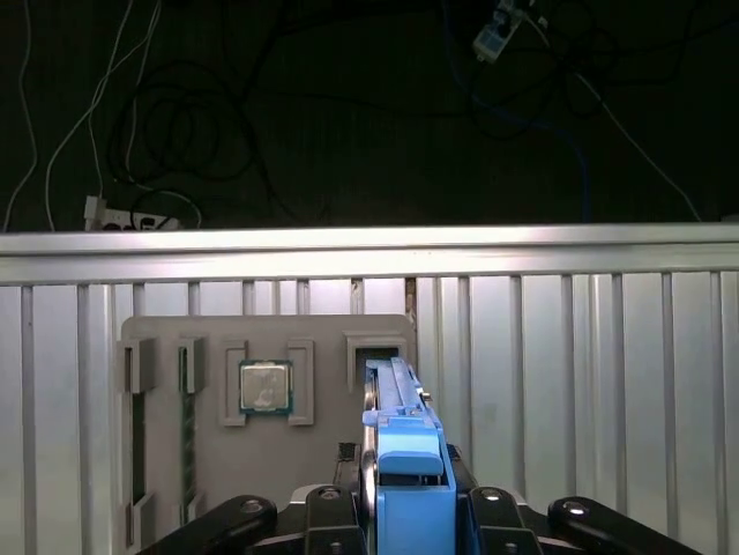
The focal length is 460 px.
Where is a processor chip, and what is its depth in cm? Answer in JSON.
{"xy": [266, 380], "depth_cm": 31.4}
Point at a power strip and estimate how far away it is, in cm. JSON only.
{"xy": [101, 219], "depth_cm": 111.2}
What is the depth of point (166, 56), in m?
1.156
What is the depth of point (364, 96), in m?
1.173
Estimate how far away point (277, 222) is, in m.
1.162
